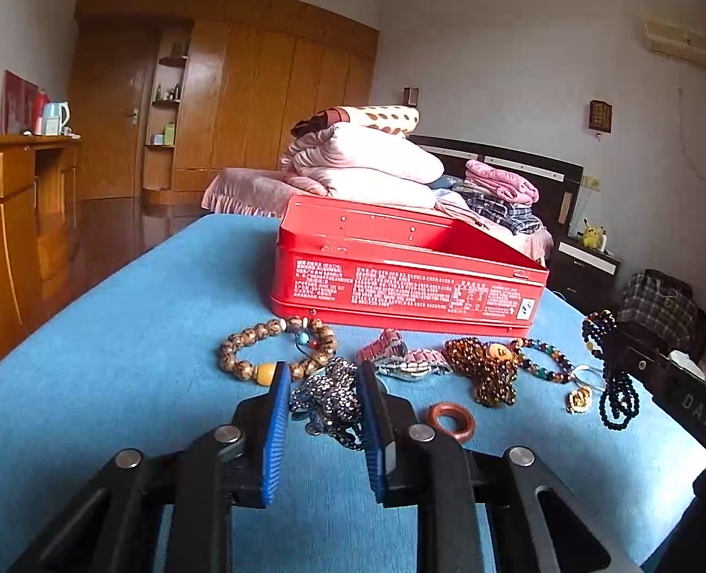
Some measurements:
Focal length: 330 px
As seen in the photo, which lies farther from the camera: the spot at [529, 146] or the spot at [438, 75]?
the spot at [438, 75]
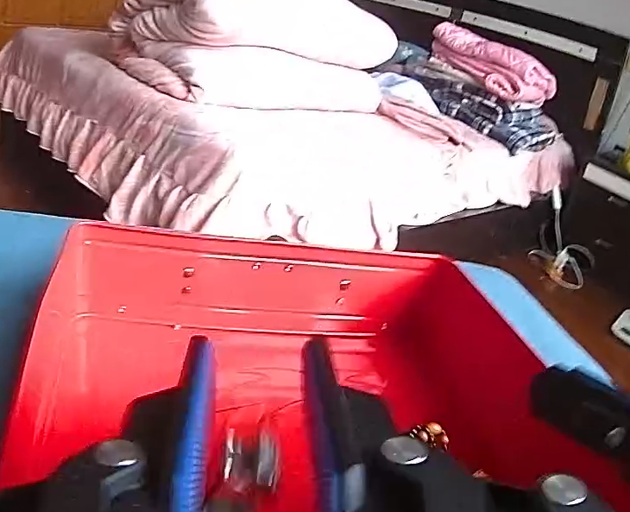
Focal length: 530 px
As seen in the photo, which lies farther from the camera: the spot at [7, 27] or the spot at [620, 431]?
the spot at [7, 27]
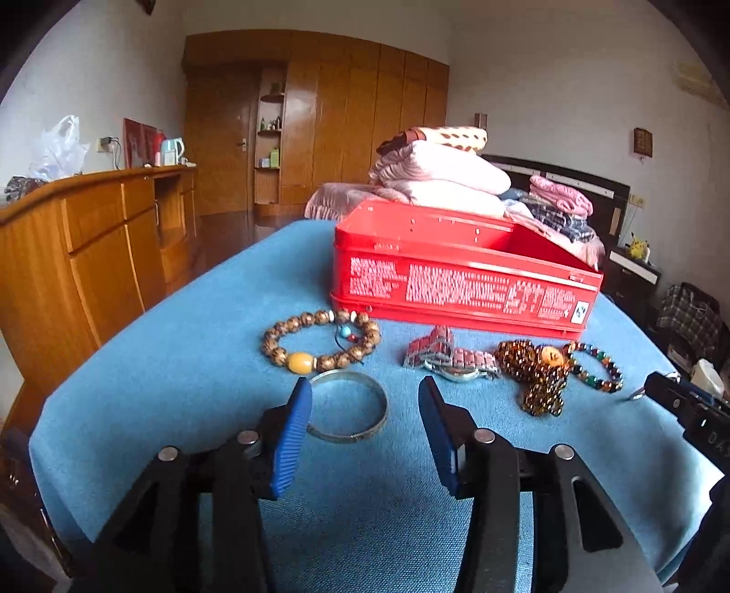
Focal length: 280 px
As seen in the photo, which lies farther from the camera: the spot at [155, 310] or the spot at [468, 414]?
the spot at [155, 310]
